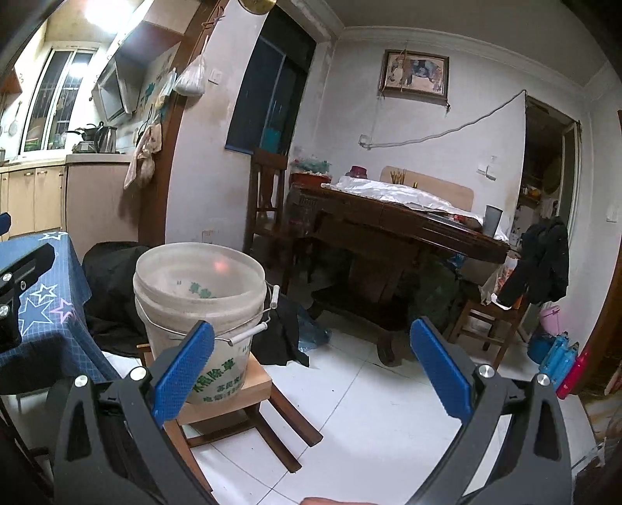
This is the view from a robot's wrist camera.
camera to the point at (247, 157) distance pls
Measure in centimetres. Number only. 146.4
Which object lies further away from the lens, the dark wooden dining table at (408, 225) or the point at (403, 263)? point at (403, 263)
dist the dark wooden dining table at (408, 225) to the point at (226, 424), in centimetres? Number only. 85.2
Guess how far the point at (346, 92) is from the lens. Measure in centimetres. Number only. 178.6
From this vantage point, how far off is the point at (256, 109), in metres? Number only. 1.449
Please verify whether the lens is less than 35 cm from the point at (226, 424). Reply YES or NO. NO
